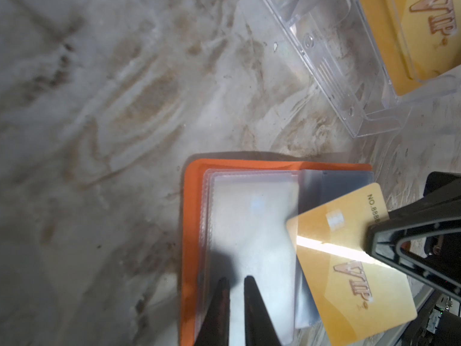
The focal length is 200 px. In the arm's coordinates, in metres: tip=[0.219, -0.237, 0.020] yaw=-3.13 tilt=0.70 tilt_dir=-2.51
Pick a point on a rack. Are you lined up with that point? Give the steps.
Rack: pixel (326, 64)
Going straight down, the gripper lands at: (221, 278)
Error right in the picture ≈ 0.079 m
Error up in the picture ≈ 0.116 m
Picture right, in the arm's axes = (cos(yaw), sin(yaw)) = (cos(-3.13), sin(-3.13)) = (-1.000, -0.012)
Picture up, in the arm's axes = (-sin(yaw), cos(yaw)) = (0.012, -1.000)
Move = error right × picture right + error up × picture up = 0.079 × (-1.000, -0.012) + 0.116 × (0.012, -1.000) = (-0.078, -0.117) m
Goal = tip + move = (0.219, -0.237) + (-0.078, -0.117) = (0.141, -0.354) m
Length of the move = √((-0.078)² + (-0.117)²) = 0.141 m
Lined up (within 0.02 m)? 0.141 ≥ 0.02, so no
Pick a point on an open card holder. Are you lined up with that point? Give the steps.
Open card holder: pixel (192, 235)
Going straight down, the gripper lands at: (221, 278)
Error right in the picture ≈ -0.017 m
Error up in the picture ≈ 0.026 m
Picture right, in the arm's axes = (cos(yaw), sin(yaw)) = (cos(-3.13), sin(-3.13)) = (-1.000, -0.012)
Picture up, in the arm's axes = (-sin(yaw), cos(yaw)) = (0.012, -1.000)
Move = error right × picture right + error up × picture up = -0.017 × (-1.000, -0.012) + 0.026 × (0.012, -1.000) = (0.017, -0.026) m
Goal = tip + move = (0.219, -0.237) + (0.017, -0.026) = (0.236, -0.263) m
Length of the move = √(0.017² + (-0.026)²) = 0.031 m
Lined up (within 0.02 m)? 0.031 ≥ 0.02, so no
